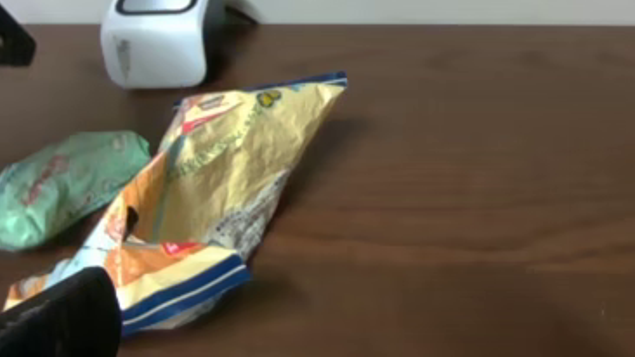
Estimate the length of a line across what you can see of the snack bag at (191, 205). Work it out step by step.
True size ≈ 7.6 cm
Edge pixels: (147, 165), (247, 256)
Apparent size = √((247 − 147)² + (256 − 165)²) = 135 px
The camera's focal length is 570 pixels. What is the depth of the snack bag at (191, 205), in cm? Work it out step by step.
Depth = focal length × true size / apparent size = 570 × 7.6 / 135 = 32.1 cm
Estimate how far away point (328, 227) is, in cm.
34.5
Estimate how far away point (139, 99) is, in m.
0.486
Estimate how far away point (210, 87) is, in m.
0.501
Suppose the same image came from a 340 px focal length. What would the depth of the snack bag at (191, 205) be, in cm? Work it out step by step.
Depth = focal length × true size / apparent size = 340 × 7.6 / 135 = 19.1 cm
